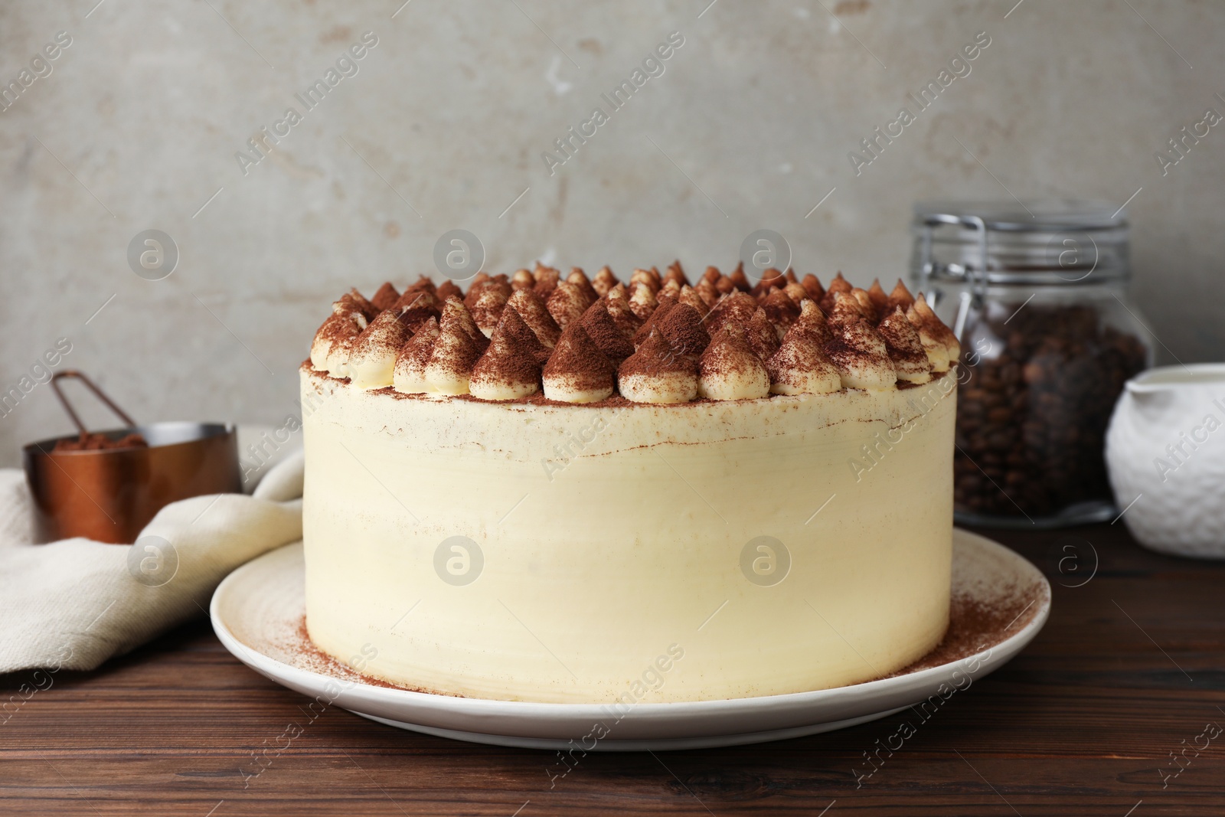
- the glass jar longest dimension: 14 cm
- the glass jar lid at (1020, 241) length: 9 cm
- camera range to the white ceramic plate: 51 cm
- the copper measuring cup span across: 8 cm
